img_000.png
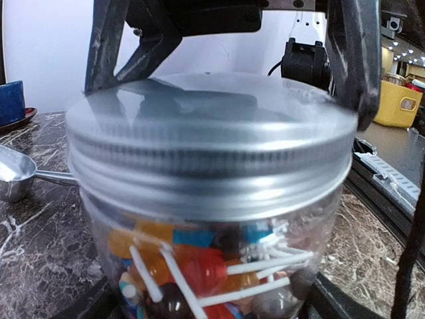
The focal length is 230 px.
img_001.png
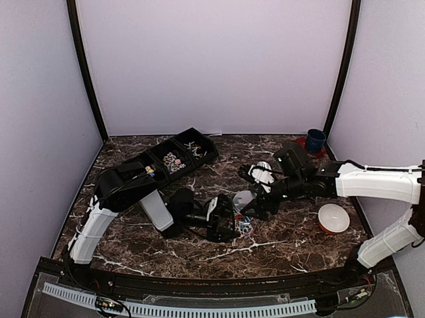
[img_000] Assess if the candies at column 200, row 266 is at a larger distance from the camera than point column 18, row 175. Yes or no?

no

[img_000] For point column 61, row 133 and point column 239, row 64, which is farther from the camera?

It's point column 239, row 64.

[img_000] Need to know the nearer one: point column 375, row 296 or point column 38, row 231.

Point column 375, row 296 sits closer.

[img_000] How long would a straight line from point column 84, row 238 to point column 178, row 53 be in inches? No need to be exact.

Best guess: 20 in.

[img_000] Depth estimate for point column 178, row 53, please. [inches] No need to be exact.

It's 21 in away.

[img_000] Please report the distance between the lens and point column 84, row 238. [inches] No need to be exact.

It's roughly 6 in from the lens.

